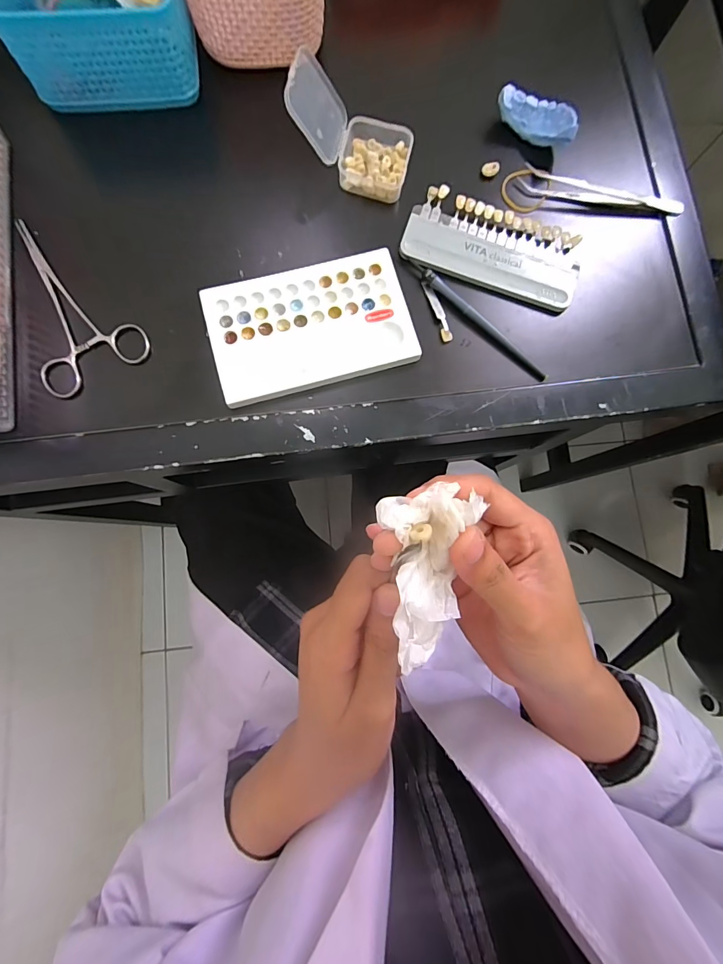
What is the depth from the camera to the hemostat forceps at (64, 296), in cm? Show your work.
Opposite edges: (14, 225), (151, 349)
True span across the line of sight ≈ 14.3 cm
Span in pixels = √((151 - 14)² + (349 - 225)²) = 185 px
Focal length ≈ 390 px
Distance = focal length × true span / span in pixels = 390 × 14.3 / 185 = 30.1 cm
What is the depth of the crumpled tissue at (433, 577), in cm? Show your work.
Opposite edges: (382, 498), (409, 675)
True span across the line of sight ≈ 7.3 cm
Span in pixels = √((409 - 382)² + (675 - 498)²) = 179 px
Distance = focal length × true span / span in pixels = 390 × 7.3 / 179 = 15.9 cm
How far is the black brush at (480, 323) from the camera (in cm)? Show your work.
Opposite edges: (415, 265), (543, 381)
True span across the line of sight ≈ 13.9 cm
Span in pixels = √((543 - 415)² + (381 - 265)²) = 173 px
Distance = focal length × true span / span in pixels = 390 × 13.9 / 173 = 31.3 cm
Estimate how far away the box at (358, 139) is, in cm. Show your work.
Opposite edges: (283, 88), (404, 182)
True span across the line of sight ≈ 11.9 cm
Span in pixels = √((404 - 283)² + (182 - 88)²) = 153 px
Distance = focal length × true span / span in pixels = 390 × 11.9 / 153 = 30.3 cm
